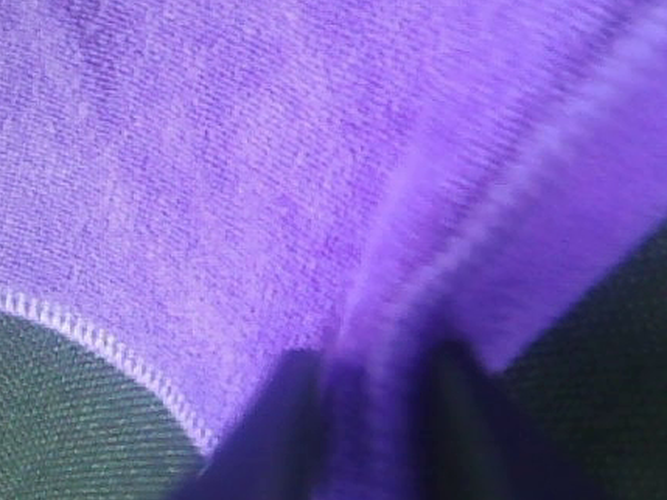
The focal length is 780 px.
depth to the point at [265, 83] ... 5.3 inches
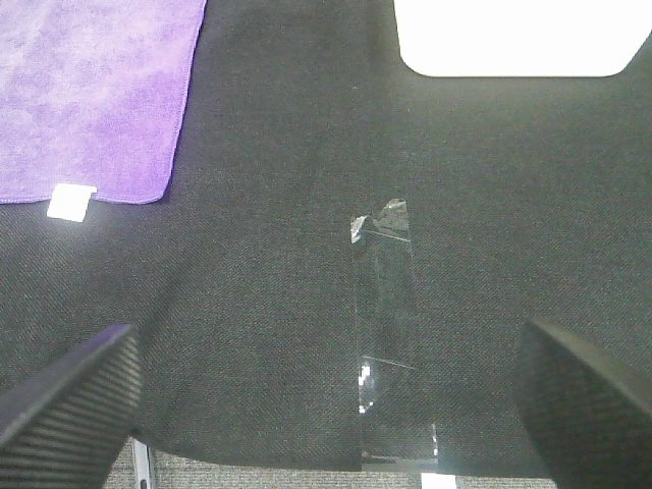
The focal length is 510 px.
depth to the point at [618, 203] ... 15.2 inches
